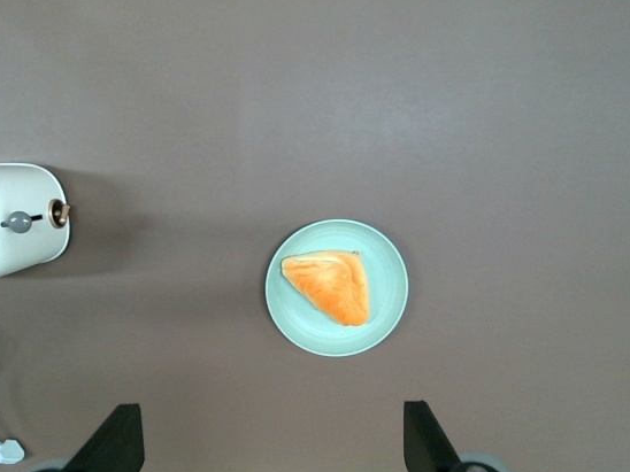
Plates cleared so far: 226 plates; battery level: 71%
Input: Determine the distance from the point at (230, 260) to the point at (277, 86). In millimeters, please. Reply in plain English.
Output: Straight line: 248 mm.
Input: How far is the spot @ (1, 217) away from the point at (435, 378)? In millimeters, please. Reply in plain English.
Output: Somewhere around 608 mm.
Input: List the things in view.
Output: Plate, golden-brown baked triangle, white rounded object, small white item, gripper fingers
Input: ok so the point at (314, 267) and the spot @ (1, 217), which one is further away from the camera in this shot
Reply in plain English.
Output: The point at (314, 267) lies farther out.
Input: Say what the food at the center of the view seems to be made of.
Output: It seems to be made of baked dough or pastry.
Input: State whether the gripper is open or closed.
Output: Open, fingers wide apart
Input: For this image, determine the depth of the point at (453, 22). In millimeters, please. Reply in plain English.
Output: Roughly 594 mm from the viewpoint.
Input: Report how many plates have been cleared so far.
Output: So far, 226 plates have been cleared.
